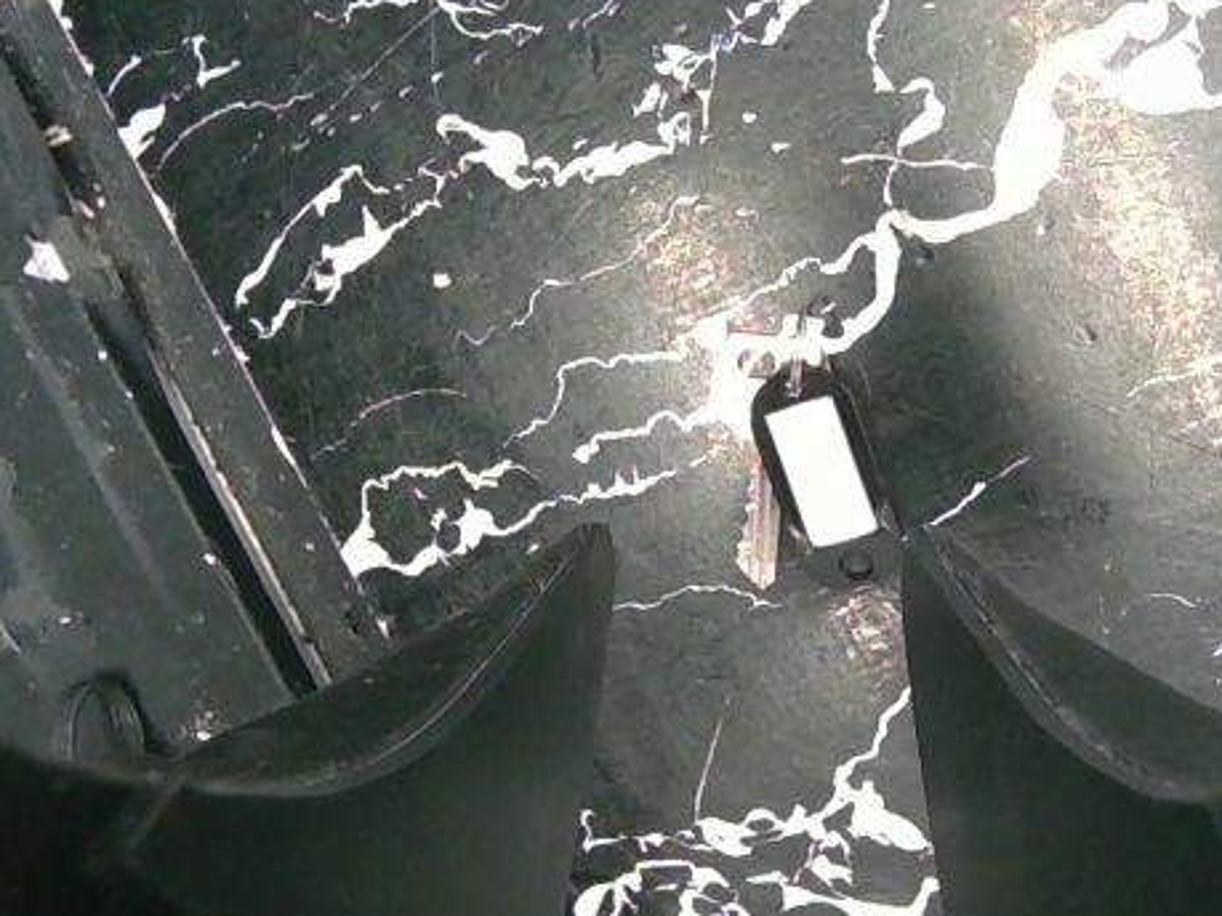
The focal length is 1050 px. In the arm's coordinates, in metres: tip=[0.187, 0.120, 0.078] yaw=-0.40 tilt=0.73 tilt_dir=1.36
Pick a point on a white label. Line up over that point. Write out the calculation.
White label: at (813, 454)
Where the gripper would land: (811, 463)
Gap right in the picture ~ 0.001 m
Gap up in the picture ~ 0.001 m
Picture right, in the arm's axes = (cos(yaw), sin(yaw)) = (cos(-0.40), sin(-0.40)) = (0.921, -0.389)
Picture up, in the arm's axes = (-sin(yaw), cos(yaw)) = (0.389, 0.921)
Move = gap right * picture right + gap up * picture up = 0.001 * (0.921, -0.389) + 0.001 * (0.389, 0.921) = (0.001, 0.001) m
Goal = tip + move = (0.187, 0.120) + (0.001, 0.001) = (0.188, 0.121) m
Distance to move = sqrt(0.001**2 + 0.001**2) = 0.001 m
Lined up before the move (within 0.02 m)? 0.001 < 0.02, so yes
